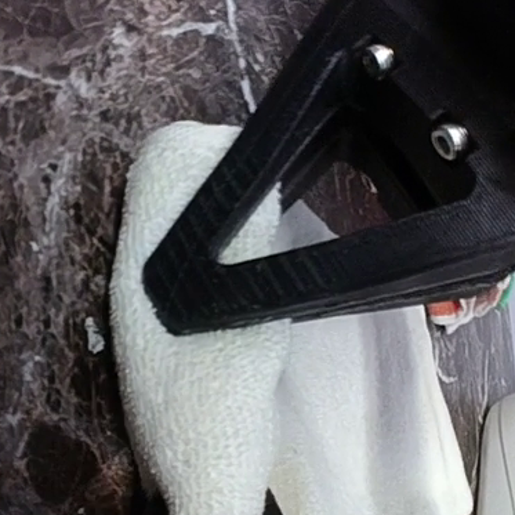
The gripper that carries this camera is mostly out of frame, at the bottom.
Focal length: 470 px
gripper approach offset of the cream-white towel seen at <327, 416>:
5 centimeters
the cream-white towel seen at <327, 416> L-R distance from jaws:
right 4 centimeters
